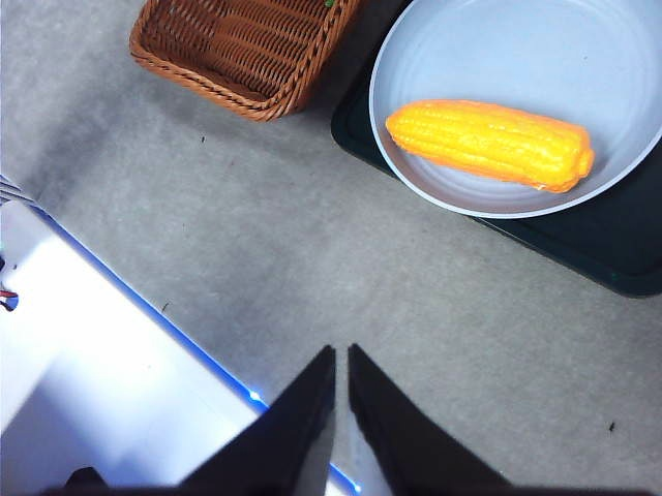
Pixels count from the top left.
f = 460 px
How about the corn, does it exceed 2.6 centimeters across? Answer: yes
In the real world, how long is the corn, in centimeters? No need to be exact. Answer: 13 centimeters
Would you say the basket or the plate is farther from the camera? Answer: the basket
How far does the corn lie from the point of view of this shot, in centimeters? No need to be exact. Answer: 29 centimeters
